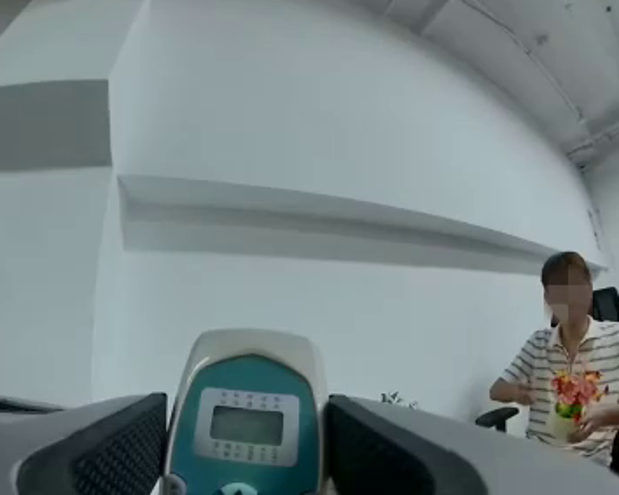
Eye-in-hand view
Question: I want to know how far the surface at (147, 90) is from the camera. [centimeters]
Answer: 64.0

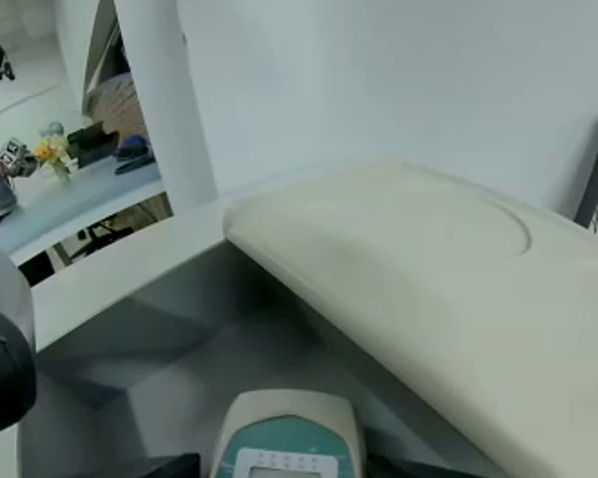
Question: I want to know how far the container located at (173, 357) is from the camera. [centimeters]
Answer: 13.9

